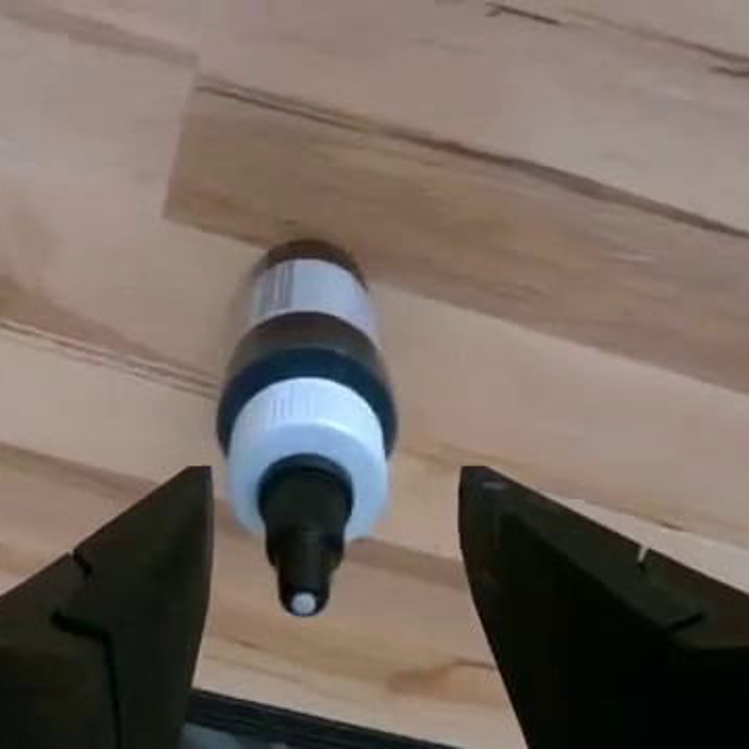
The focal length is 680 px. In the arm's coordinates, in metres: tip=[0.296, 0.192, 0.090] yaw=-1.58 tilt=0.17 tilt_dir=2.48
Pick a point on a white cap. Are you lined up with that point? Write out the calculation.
White cap: pixel (306, 417)
Spot straight below the gripper: (345, 491)
Error right in the image: about -0.007 m
Error up in the image: about 0.012 m
Image right, in the arm's axes = (cos(yaw), sin(yaw)) = (cos(-1.58), sin(-1.58)) = (-0.009, -1.000)
Image up, in the arm's axes = (-sin(yaw), cos(yaw)) = (1.000, -0.009)
Move = error right * image right + error up * image up = -0.007 * (-0.009, -1.000) + 0.012 * (1.000, -0.009) = (0.012, 0.007) m
Target = tip + move = (0.296, 0.192) + (0.012, 0.007) = (0.308, 0.199) m
Distance to move = sqrt(0.012^2 + 0.007^2) = 0.014 m
Lined up (within 0.02 m)? 0.014 < 0.02, so yes
